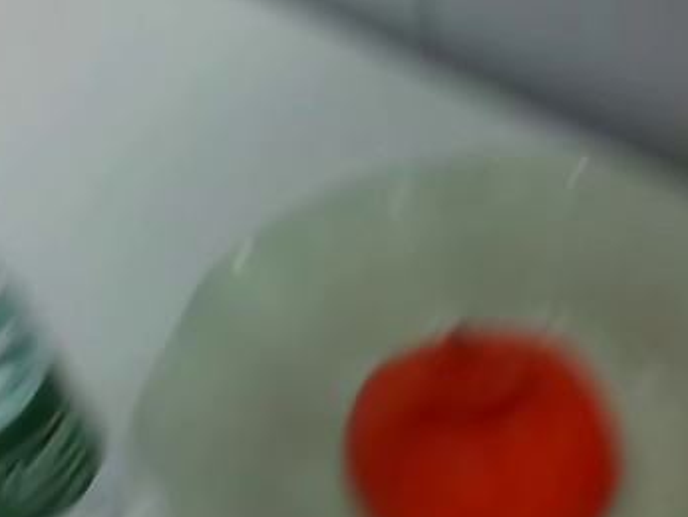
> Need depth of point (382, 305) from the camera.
The camera is separated from point (382, 305) by 44.8 cm.
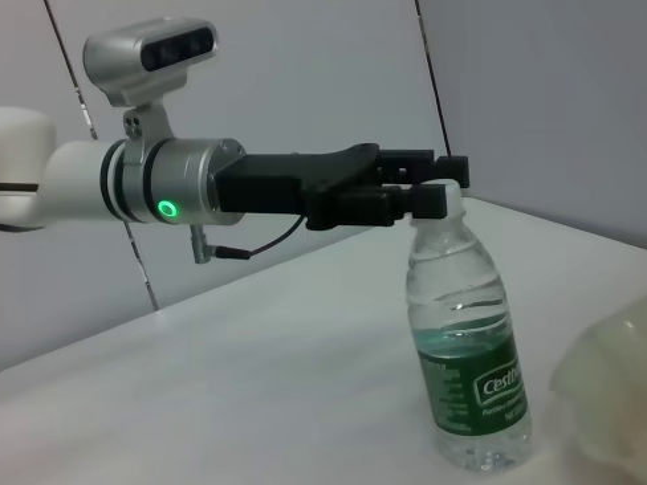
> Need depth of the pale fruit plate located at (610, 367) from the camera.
The camera is separated from the pale fruit plate located at (610, 367) by 50.6 cm.
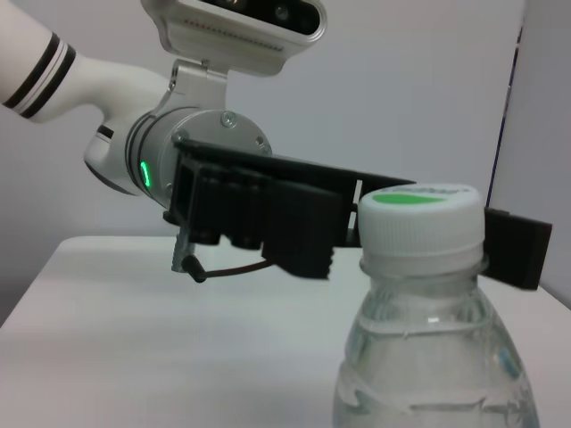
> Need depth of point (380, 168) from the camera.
The camera is separated from point (380, 168) by 75.7 cm.
